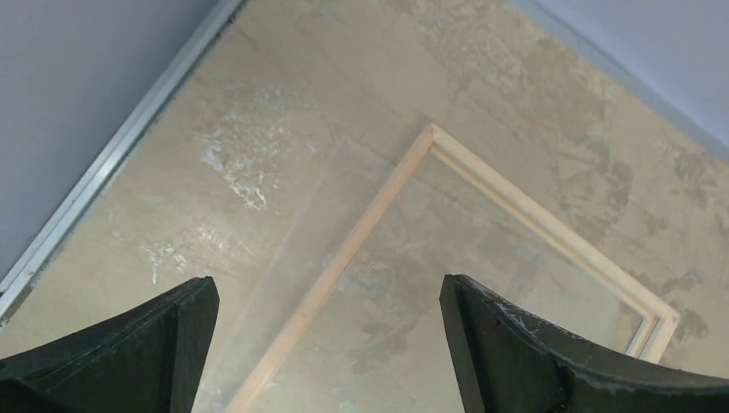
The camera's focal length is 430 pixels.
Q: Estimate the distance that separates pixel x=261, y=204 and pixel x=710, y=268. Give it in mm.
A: 498mm
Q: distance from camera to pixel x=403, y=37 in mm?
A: 437mm
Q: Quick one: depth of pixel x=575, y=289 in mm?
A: 445mm
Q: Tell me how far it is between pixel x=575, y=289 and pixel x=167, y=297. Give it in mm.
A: 434mm
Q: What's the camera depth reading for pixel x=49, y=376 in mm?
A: 65mm
